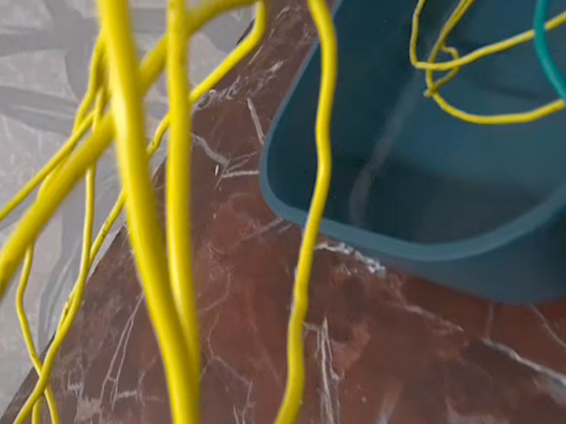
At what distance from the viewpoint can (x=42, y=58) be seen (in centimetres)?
51.8

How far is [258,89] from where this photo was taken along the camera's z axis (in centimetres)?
47.5

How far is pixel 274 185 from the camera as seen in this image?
0.920 ft

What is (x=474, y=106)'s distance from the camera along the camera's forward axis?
303mm

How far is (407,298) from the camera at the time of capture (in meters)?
0.281

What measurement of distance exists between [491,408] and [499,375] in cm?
1.3

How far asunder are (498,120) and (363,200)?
73 millimetres

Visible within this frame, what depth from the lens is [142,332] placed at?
421 mm

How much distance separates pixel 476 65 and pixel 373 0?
6.1 cm

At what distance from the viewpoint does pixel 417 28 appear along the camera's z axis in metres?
0.333

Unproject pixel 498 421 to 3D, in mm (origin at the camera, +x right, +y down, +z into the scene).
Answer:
(78, 75, 226)

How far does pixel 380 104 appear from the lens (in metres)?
0.331

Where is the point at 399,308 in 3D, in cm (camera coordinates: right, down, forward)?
(5.2, 4.4, 28.1)

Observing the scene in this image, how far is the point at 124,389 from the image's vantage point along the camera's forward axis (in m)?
0.403

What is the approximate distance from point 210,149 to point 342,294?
0.217 metres

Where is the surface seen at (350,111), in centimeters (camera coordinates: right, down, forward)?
(3.3, -4.9, 32.2)
